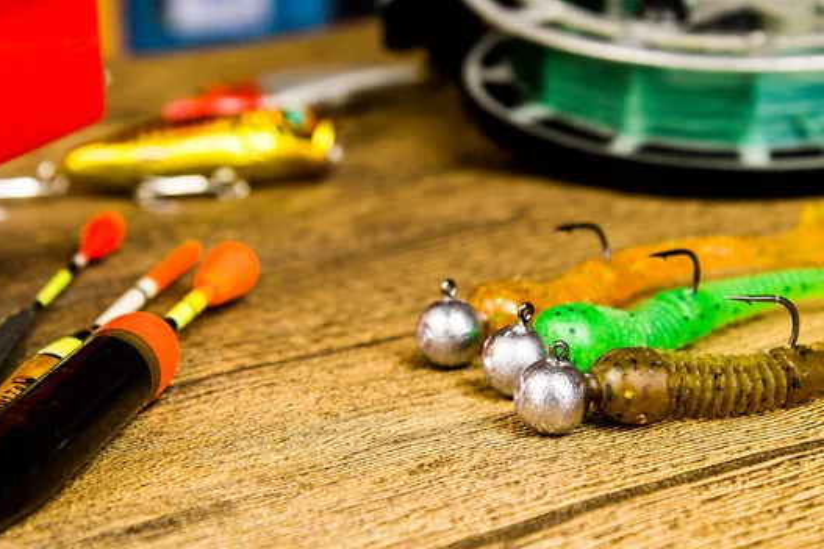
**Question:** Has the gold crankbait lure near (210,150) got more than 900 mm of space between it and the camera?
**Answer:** no

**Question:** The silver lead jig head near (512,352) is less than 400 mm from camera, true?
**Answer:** yes

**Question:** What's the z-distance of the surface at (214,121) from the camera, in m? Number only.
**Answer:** 0.424

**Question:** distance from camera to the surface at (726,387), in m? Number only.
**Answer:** 0.321

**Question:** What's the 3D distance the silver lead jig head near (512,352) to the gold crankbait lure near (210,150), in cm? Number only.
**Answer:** 11.8

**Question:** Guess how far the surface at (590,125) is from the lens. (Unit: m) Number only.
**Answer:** 0.422

